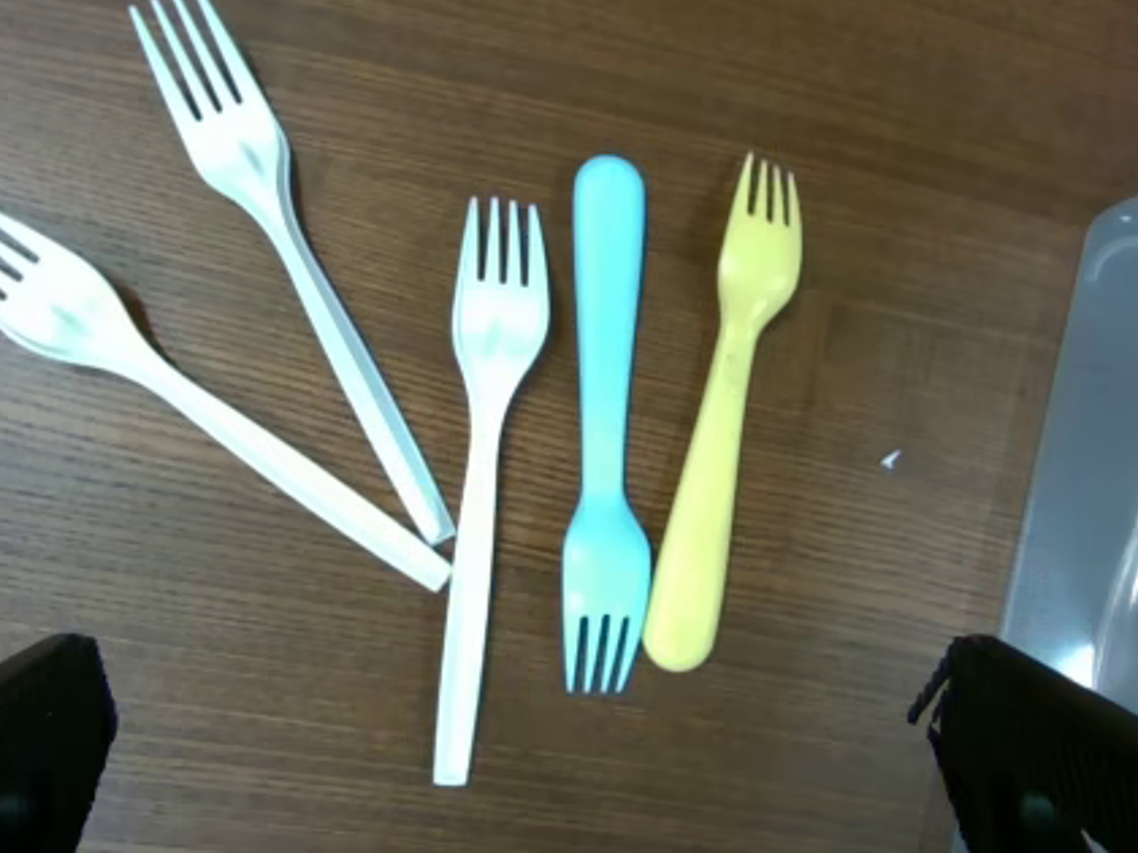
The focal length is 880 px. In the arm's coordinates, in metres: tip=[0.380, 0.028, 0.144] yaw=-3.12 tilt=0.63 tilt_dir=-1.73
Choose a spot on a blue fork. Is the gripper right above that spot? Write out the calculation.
Blue fork: at (602, 540)
Going straight down, the gripper lands at: (453, 579)
Gap right in the picture: about 0.042 m
Gap up in the picture: about 0.011 m
Picture right, in the arm's axes = (cos(yaw), sin(yaw)) = (cos(-3.12), sin(-3.12)) = (-1.000, -0.022)
Picture up, in the arm's axes = (-sin(yaw), cos(yaw)) = (0.022, -1.000)
Move = gap right * picture right + gap up * picture up = 0.042 * (-1.000, -0.022) + 0.011 * (0.022, -1.000) = (-0.042, -0.012) m
Goal = tip + move = (0.380, 0.028) + (-0.042, -0.012) = (0.338, 0.016) m
Distance to move = sqrt((-0.042)^2 + (-0.012)^2) = 0.044 m
Lined up (within 0.02 m)? 0.044 >= 0.02, so no
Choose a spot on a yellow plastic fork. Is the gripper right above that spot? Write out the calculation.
Yellow plastic fork: at (760, 247)
Going straight down, the gripper lands at: (453, 579)
Gap right in the picture: about 0.090 m
Gap up in the picture: about 0.098 m
Picture right, in the arm's axes = (cos(yaw), sin(yaw)) = (cos(-3.12), sin(-3.12)) = (-1.000, -0.022)
Picture up, in the arm's axes = (-sin(yaw), cos(yaw)) = (0.022, -1.000)
Move = gap right * picture right + gap up * picture up = 0.090 * (-1.000, -0.022) + 0.098 * (0.022, -1.000) = (-0.088, -0.100) m
Goal = tip + move = (0.380, 0.028) + (-0.088, -0.100) = (0.292, -0.072) m
Distance to move = sqrt((-0.088)^2 + (-0.100)^2) = 0.133 m
Lined up (within 0.02 m)? 0.133 >= 0.02, so no
